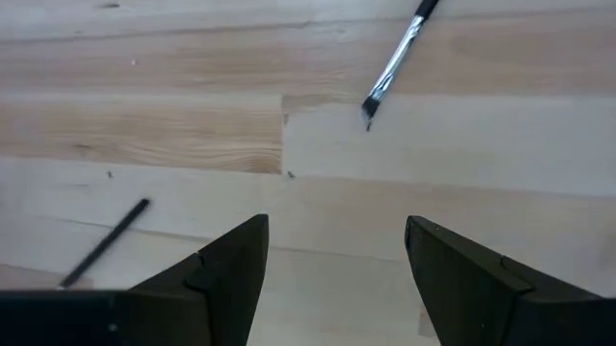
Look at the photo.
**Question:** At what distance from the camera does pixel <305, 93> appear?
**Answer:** 16.6 cm

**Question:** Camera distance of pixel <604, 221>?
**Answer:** 14.3 cm

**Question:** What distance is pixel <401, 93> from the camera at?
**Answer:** 15.4 cm

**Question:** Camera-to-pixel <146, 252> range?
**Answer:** 21.4 cm

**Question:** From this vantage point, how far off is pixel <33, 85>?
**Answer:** 21.0 cm

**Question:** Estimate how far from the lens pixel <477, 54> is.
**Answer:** 14.3 cm

